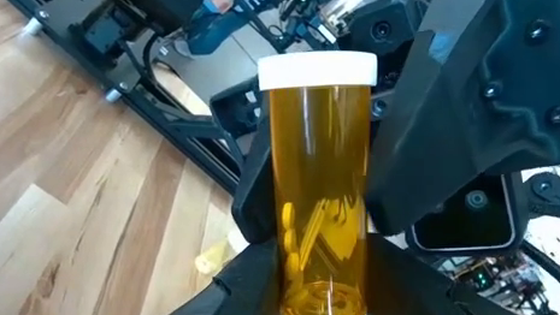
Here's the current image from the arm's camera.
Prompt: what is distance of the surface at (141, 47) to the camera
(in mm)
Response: 527 mm

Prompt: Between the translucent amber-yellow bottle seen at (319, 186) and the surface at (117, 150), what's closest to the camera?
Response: the translucent amber-yellow bottle seen at (319, 186)

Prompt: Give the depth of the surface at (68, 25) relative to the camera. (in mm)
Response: 473 mm

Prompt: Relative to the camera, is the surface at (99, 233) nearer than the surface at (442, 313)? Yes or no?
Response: no

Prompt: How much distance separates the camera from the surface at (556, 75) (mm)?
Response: 116 mm

